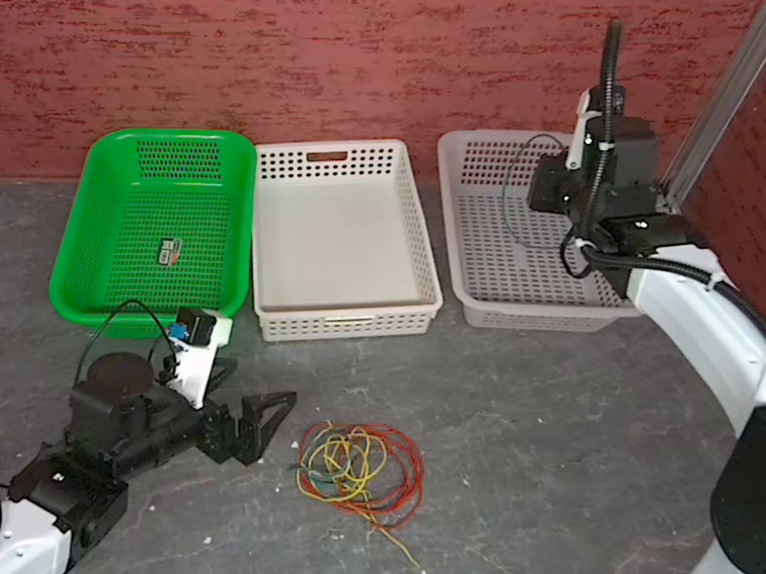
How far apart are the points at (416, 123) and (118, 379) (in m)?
0.73
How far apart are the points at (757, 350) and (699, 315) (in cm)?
5.2
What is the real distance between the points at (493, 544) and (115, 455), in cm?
48.9
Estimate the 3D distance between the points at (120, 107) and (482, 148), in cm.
59.0
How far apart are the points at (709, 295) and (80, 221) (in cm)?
80.9
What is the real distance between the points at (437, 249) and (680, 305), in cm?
48.5
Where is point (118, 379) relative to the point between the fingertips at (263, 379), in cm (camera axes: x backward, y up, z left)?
17.0, 2.9, 11.7
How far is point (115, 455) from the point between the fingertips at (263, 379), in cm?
21.4
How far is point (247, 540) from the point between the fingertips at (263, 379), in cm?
21.5
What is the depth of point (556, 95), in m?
1.14
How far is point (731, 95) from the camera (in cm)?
112.7
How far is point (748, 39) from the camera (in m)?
1.05
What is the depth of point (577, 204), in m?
0.74
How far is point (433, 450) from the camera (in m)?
0.94
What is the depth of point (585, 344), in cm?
104.5
